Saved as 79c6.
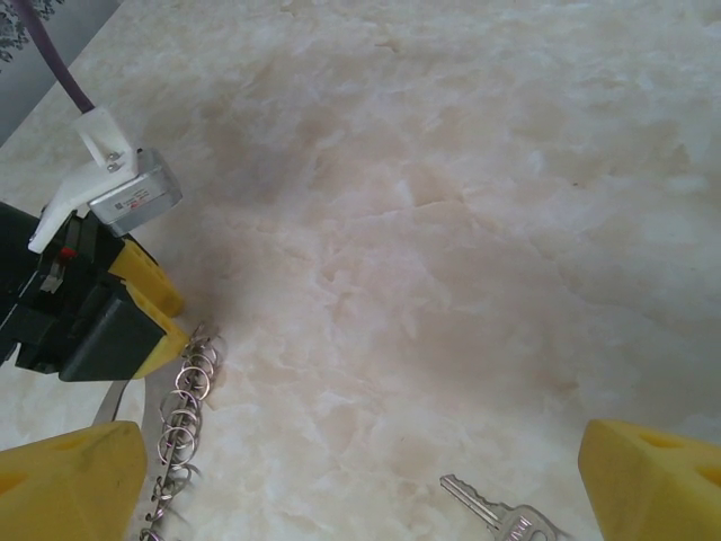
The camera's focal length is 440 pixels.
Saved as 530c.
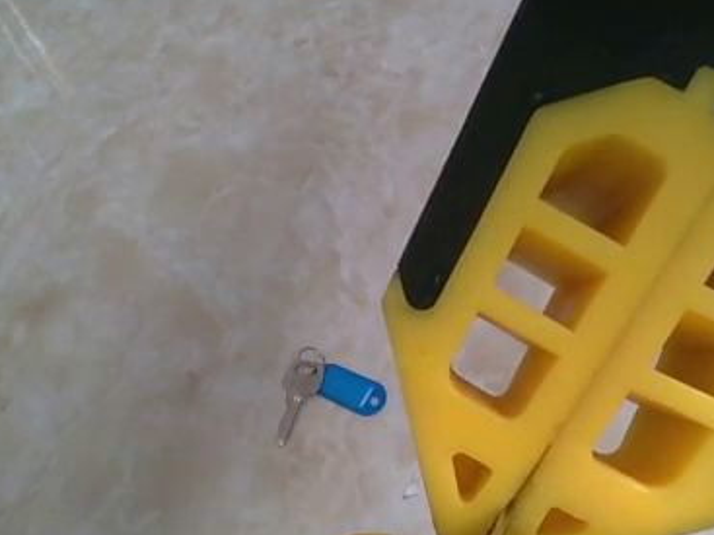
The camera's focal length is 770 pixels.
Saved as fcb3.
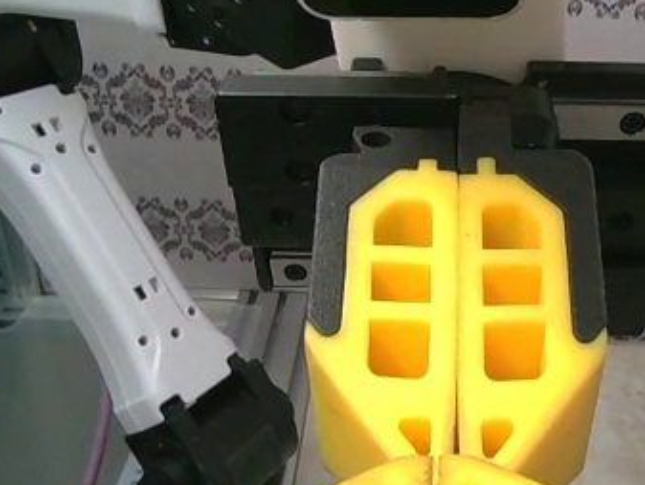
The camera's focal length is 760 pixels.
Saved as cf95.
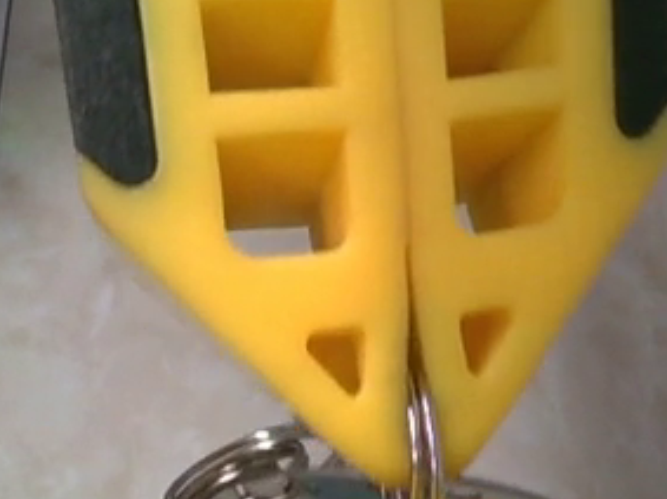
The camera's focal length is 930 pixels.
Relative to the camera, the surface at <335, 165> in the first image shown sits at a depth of 34.0 cm.
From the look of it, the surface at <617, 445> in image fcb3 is 59.7 cm from the camera.
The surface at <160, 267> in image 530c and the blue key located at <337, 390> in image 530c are 16.2 cm apart.
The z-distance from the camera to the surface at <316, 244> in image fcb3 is 13.3 cm.
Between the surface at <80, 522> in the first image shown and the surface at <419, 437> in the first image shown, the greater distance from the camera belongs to the surface at <419, 437> in the first image shown.
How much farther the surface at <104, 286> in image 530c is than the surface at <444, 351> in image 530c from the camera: 44.5 cm.
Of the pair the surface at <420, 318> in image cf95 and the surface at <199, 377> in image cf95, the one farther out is the surface at <199, 377> in image cf95.
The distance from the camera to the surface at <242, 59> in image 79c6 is 46.0 cm.
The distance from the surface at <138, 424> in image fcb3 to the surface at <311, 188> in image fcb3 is 30.5 cm.
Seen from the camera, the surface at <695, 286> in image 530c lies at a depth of 7.8 cm.
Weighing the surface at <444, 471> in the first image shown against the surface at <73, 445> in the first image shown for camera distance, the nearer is the surface at <73, 445> in the first image shown.
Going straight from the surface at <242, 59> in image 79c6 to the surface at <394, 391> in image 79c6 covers 38.8 cm.
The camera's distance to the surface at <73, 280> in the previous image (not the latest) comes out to 43.4 cm.
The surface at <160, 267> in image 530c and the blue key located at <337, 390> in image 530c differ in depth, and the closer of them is the blue key located at <337, 390> in image 530c.
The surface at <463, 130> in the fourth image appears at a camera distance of 8.1 cm.
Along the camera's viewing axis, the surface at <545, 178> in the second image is 8.1 cm out.
